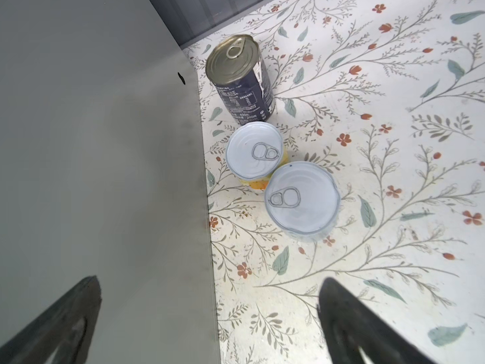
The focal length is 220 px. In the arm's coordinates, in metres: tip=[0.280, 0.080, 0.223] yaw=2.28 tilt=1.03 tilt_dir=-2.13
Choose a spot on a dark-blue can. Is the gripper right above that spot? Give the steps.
Dark-blue can: at (241, 78)
Where the gripper would land: (286, 289)
Offset right in the image ≈ -0.001 m
Offset up in the image ≈ 0.216 m
Image right, in the arm's axes = (cos(yaw), sin(yaw)) = (cos(2.28), sin(2.28)) = (-0.651, 0.759)
Image up, in the arm's axes = (-sin(yaw), cos(yaw)) = (-0.759, -0.651)
Move = offset right · image right + offset up · image up = -0.001 · (-0.651, 0.759) + 0.216 · (-0.759, -0.651) = (-0.163, -0.141) m
Target = tip + move = (0.280, 0.080) + (-0.163, -0.141) = (0.117, -0.061) m
Distance to move = √((-0.163)² + (-0.141)²) = 0.216 m
Lined up (within 0.02 m)? 0.216 ≥ 0.02, so no
